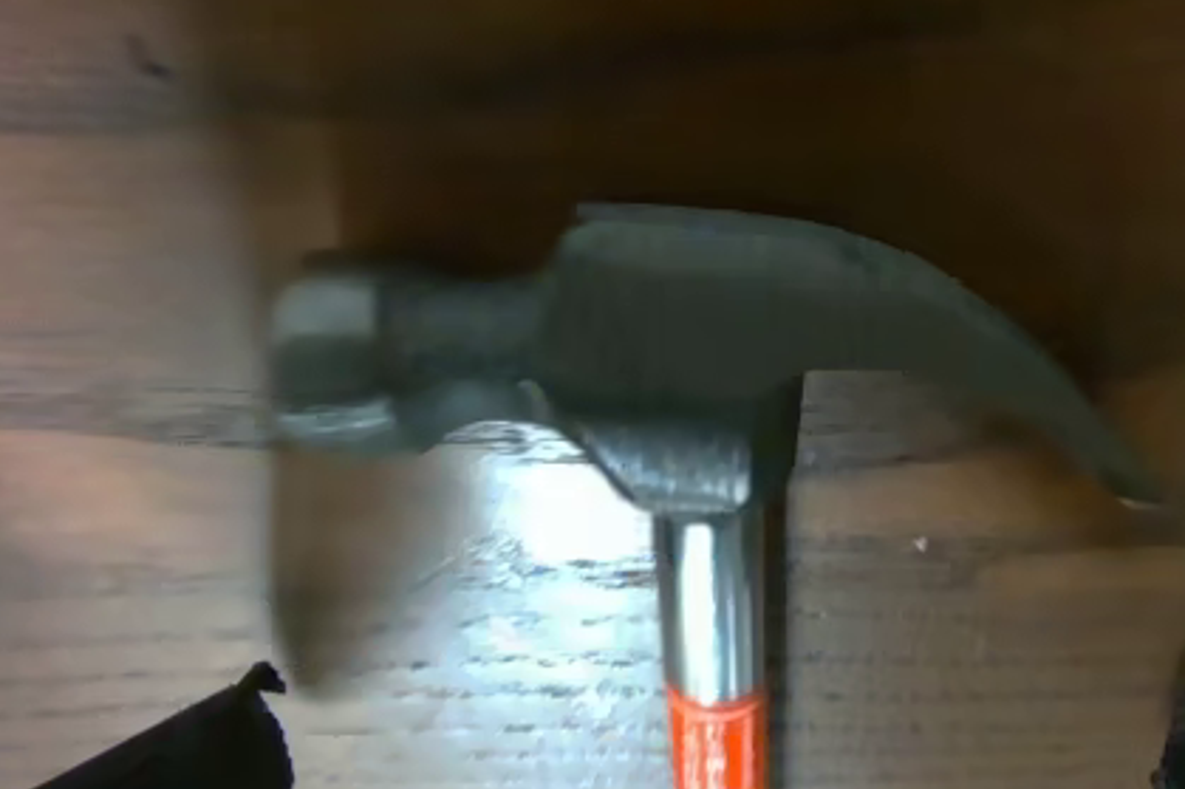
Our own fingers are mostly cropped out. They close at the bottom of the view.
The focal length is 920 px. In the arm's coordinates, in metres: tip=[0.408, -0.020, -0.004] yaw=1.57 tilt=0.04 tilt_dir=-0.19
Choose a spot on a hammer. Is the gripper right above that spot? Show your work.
Hammer: at (646, 349)
Spot straight below the gripper: (713, 763)
Gap right in the picture ≈ -0.005 m
Gap up in the picture ≈ 0.049 m
Picture right, in the arm's axes = (cos(yaw), sin(yaw)) = (cos(1.57), sin(1.57)) = (0.001, 1.000)
Picture up, in the arm's axes = (-sin(yaw), cos(yaw)) = (-1.000, 0.001)
Move = gap right × picture right + gap up × picture up = -0.005 × (0.001, 1.000) + 0.049 × (-1.000, 0.001) = (-0.049, -0.005) m
Goal = tip + move = (0.408, -0.020) + (-0.049, -0.005) = (0.359, -0.025) m
Length of the move = √((-0.049)² + (-0.005)²) = 0.049 m
Lined up (within 0.02 m)? 0.049 ≥ 0.02, so no
